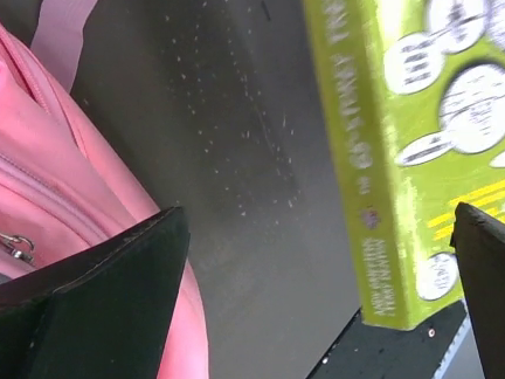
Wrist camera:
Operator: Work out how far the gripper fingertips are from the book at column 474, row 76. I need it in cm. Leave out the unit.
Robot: 8.6
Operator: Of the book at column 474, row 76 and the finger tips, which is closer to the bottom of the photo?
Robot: the finger tips
